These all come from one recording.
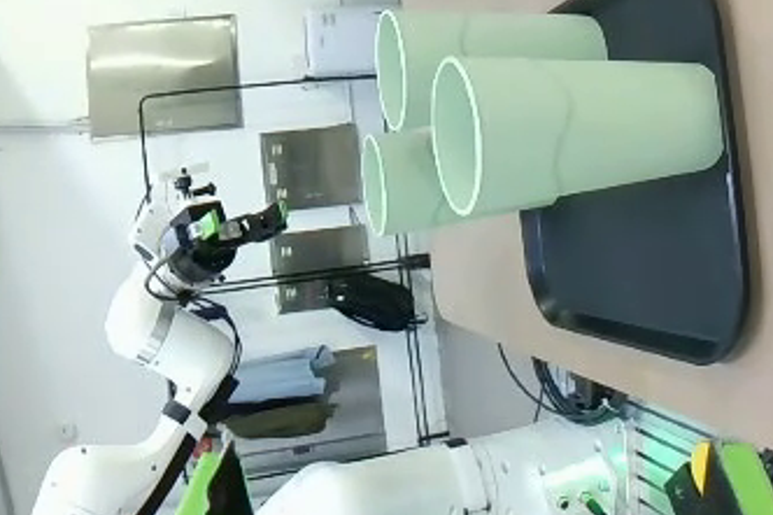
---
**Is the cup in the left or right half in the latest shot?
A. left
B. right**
B

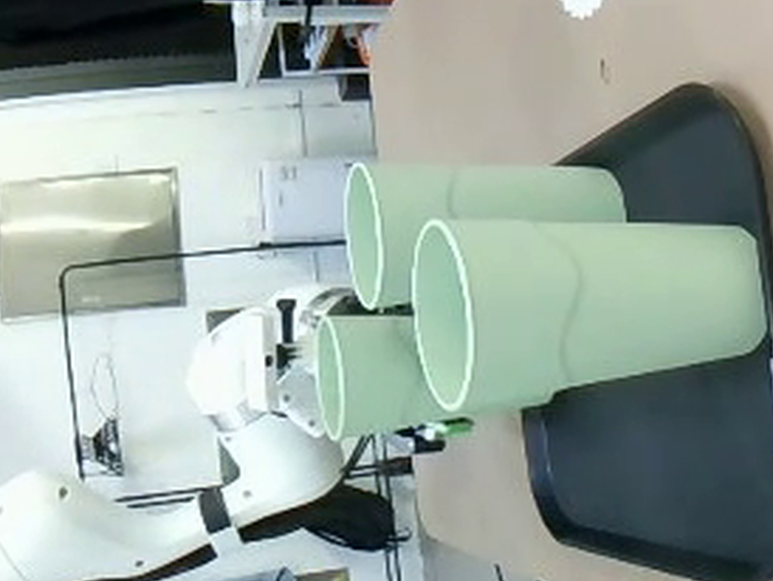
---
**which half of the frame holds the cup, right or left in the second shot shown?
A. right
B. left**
A

